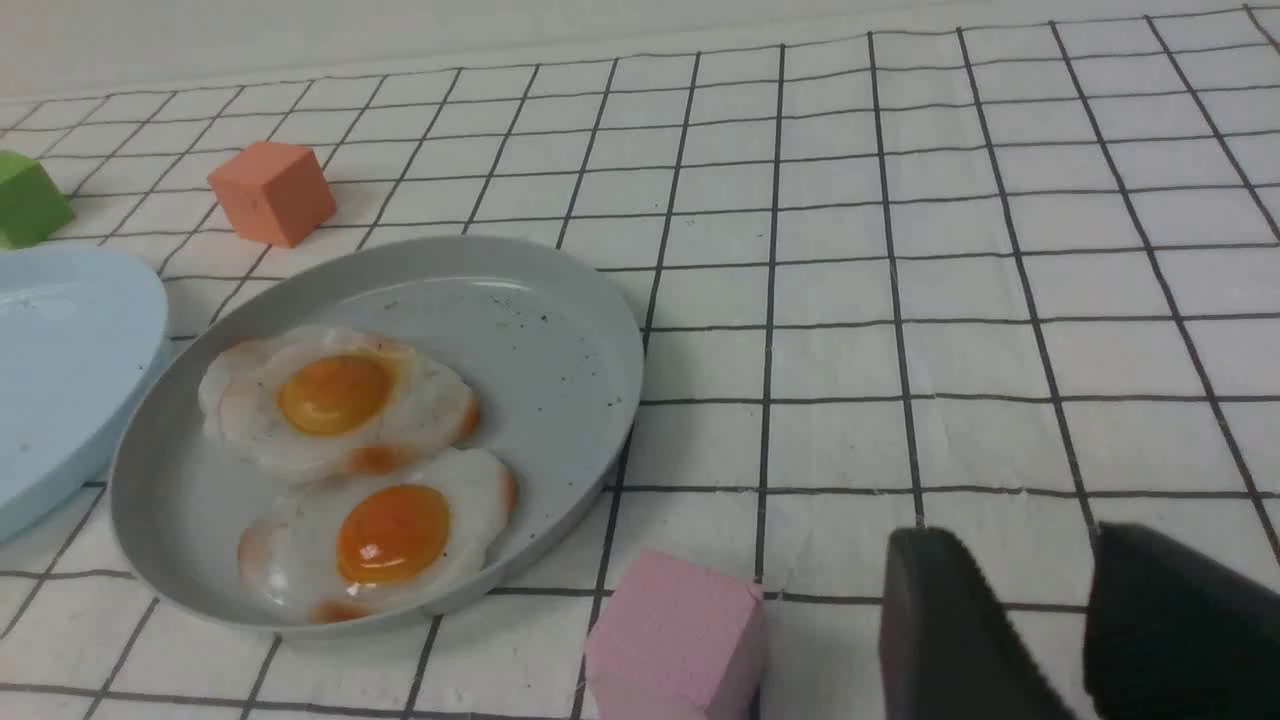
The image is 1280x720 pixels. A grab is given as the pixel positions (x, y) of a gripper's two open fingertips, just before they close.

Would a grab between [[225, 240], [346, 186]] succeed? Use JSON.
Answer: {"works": true}

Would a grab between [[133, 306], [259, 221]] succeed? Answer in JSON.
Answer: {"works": false, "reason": "finger_hits_object"}

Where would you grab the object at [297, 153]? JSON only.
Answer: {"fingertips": [[218, 256], [331, 163]]}

